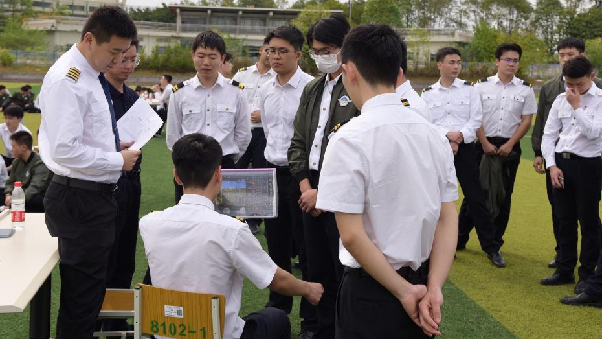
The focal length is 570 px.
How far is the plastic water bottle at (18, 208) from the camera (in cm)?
342.4
